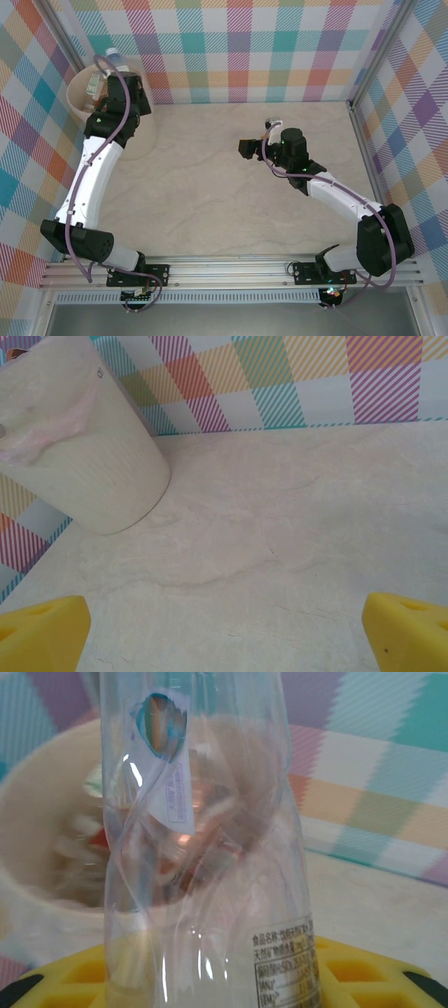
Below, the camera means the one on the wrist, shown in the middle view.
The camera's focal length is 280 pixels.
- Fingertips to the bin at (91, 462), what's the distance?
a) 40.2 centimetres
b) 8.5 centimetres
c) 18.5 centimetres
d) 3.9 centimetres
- a
